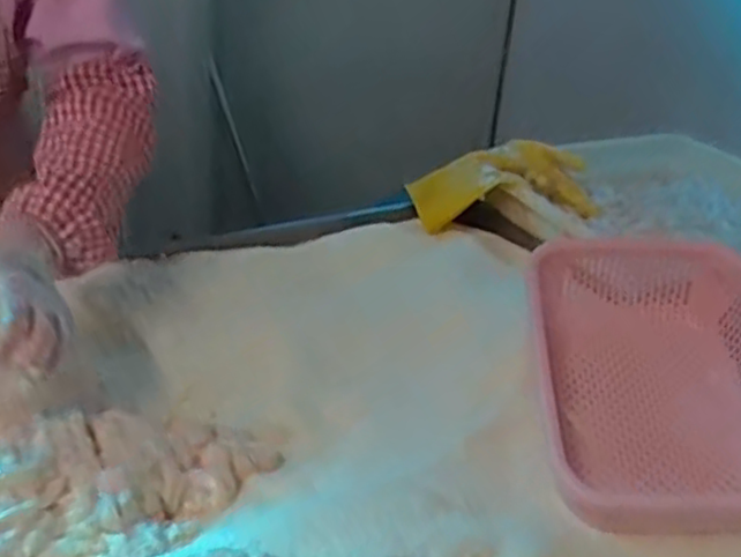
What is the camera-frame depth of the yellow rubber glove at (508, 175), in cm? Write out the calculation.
Edge pixels: (405, 187), (589, 196)
True size across the view: about 28.1 cm
Apparent size = sqrt((589 - 405)^2 + (196 - 187)^2) = 184 px
Focal length: about 810 px
Distance = focal length * true size / apparent size = 810 * 28.1 / 184 = 123.7 cm
